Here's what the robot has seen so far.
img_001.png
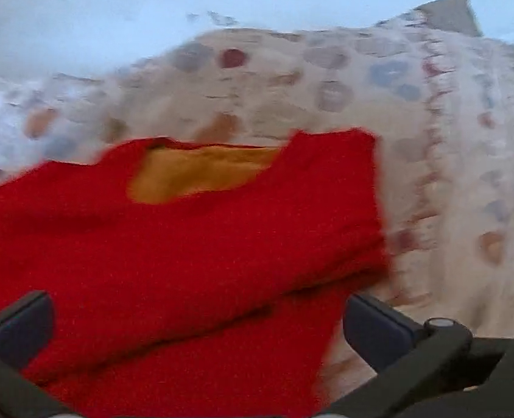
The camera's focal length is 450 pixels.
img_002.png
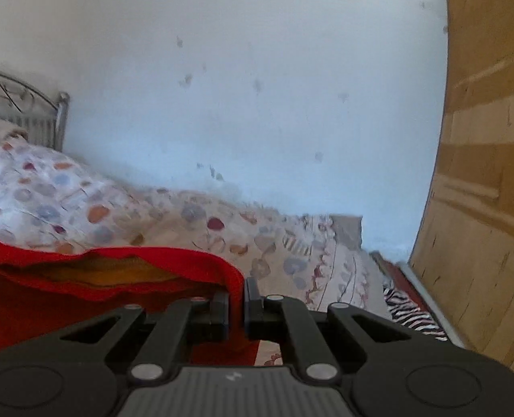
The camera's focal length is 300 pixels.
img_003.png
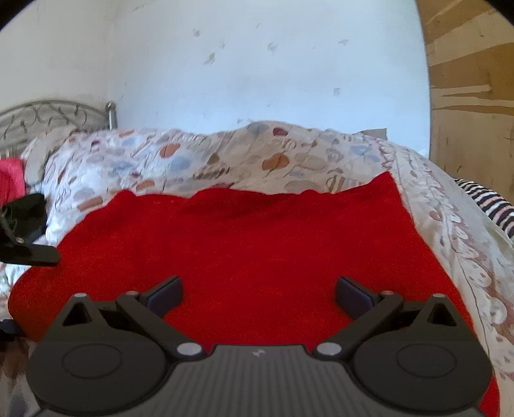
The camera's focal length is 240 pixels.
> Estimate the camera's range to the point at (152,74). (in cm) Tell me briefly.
The depth at the point at (152,74) is 138.2 cm.
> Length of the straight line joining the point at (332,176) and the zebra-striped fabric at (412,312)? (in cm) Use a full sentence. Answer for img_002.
Taking depth into account, the point at (332,176) and the zebra-striped fabric at (412,312) are 88.5 cm apart.
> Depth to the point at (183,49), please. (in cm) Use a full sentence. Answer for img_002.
The estimated depth of the point at (183,49) from the camera is 149.6 cm.
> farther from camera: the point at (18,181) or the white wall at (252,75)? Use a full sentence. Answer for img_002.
Between the point at (18,181) and the white wall at (252,75), the one lying at greater depth is the white wall at (252,75).
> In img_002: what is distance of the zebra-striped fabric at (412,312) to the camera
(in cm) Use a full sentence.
The range from the camera to the zebra-striped fabric at (412,312) is 70.1 cm.
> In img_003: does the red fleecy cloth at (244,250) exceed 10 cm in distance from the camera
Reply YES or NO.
YES
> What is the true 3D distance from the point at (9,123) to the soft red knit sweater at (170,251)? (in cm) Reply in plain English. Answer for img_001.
Straight-line distance, the point at (9,123) to the soft red knit sweater at (170,251): 51.6 cm.
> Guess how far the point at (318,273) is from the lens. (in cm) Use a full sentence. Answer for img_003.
The point at (318,273) lies at roughly 17.0 cm from the camera.
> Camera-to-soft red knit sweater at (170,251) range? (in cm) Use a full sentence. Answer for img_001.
The soft red knit sweater at (170,251) appears at a camera distance of 32.4 cm.
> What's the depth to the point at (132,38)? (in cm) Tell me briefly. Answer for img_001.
The depth of the point at (132,38) is 149.7 cm.
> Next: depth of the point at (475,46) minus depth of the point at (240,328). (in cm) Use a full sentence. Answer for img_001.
How much farther the point at (475,46) is than the point at (240,328) from the camera: 32.2 cm.
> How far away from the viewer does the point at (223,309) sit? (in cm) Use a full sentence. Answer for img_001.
Relative to the camera, the point at (223,309) sits at a depth of 26.2 cm.
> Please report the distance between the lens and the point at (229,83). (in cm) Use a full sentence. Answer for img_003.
Looking through the camera, the point at (229,83) is about 132.3 cm away.
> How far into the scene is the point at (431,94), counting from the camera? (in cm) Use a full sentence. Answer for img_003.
The point at (431,94) has a depth from the camera of 100.2 cm.
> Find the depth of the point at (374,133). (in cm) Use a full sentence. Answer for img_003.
The distance from the camera to the point at (374,133) is 104.9 cm.
